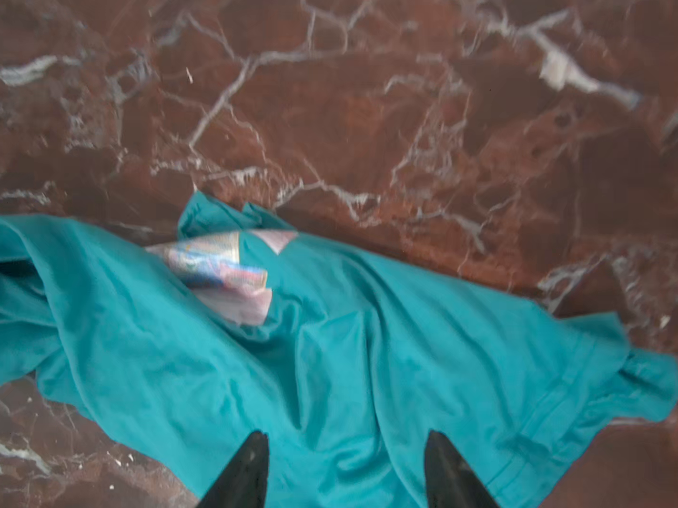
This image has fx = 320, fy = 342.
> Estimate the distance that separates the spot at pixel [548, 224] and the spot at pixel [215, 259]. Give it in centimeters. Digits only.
22.0
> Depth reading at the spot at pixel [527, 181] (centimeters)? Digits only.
21.4
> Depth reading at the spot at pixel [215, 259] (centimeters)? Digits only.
21.3
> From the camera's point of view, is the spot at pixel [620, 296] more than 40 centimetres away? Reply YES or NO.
NO.
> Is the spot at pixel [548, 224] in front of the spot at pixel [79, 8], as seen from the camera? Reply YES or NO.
YES.
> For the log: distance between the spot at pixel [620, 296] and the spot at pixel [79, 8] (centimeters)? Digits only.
48.7
